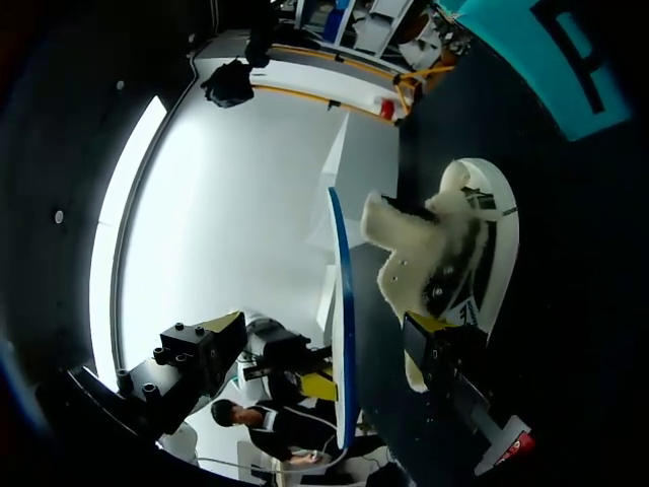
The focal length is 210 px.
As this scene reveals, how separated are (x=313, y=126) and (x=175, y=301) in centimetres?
201.1

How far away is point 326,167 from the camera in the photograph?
2.630 ft

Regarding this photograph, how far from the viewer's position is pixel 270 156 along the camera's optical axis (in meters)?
1.716

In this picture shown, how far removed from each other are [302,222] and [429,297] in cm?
160.2

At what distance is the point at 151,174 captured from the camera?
4.972 ft

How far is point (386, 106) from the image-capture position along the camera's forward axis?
1.812 meters

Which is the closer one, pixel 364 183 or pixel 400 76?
pixel 364 183

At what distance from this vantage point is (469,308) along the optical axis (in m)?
0.147

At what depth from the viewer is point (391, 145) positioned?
0.472 meters

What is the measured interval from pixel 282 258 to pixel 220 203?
0.697 metres

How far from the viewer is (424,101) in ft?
1.201

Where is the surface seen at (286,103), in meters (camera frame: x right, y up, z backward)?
(-0.374, 1.350, -1.791)

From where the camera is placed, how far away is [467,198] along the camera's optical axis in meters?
0.156

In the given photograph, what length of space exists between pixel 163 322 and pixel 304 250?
146.2cm

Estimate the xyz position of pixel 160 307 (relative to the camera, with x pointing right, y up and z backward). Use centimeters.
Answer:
(-145.1, -59.9, -142.2)

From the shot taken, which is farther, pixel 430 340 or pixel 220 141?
pixel 220 141

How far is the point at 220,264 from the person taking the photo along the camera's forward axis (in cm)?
157.4

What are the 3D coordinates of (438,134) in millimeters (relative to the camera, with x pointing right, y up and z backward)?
(205, 190, -310)

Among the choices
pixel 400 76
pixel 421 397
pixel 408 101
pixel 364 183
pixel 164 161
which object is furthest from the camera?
pixel 408 101

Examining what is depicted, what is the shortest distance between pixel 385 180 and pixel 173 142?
2155mm

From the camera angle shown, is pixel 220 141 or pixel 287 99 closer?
pixel 220 141

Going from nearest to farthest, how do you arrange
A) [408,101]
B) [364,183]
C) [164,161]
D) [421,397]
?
[421,397], [364,183], [164,161], [408,101]

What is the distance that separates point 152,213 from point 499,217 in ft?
7.250
